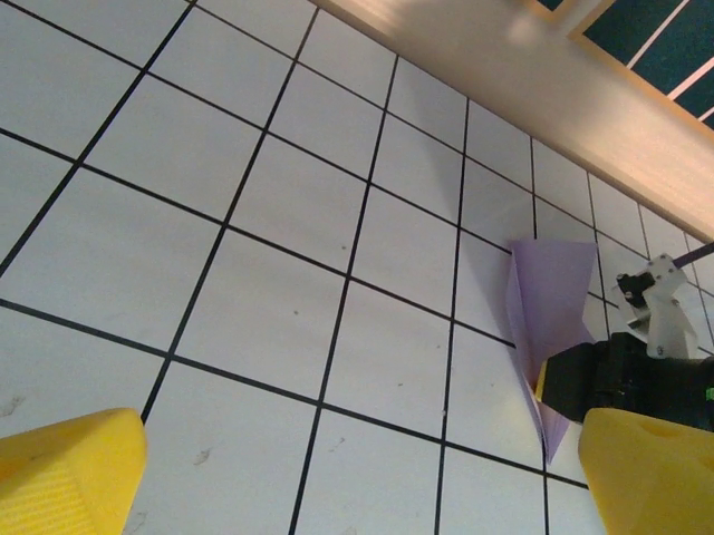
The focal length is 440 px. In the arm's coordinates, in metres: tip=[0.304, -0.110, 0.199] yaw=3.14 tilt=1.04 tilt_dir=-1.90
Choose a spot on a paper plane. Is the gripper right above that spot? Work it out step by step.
Paper plane: pixel (552, 294)
Where the gripper would land: (196, 476)
Error right in the image ≈ 0.320 m
Error up in the image ≈ 0.176 m
Image right, in the arm's axes = (cos(yaw), sin(yaw)) = (cos(3.14), sin(3.14)) = (-1.000, 0.002)
Image up, in the arm's axes = (-sin(yaw), cos(yaw)) = (-0.002, -1.000)
Move = error right × image right + error up × image up = 0.320 × (-1.000, 0.002) + 0.176 × (-0.002, -1.000) = (-0.320, -0.175) m
Goal = tip + move = (0.304, -0.110) + (-0.320, -0.175) = (-0.016, -0.285) m
Distance to move = √((-0.320)² + (-0.175)²) = 0.365 m
Lined up (within 0.02 m)? 0.365 ≥ 0.02, so no
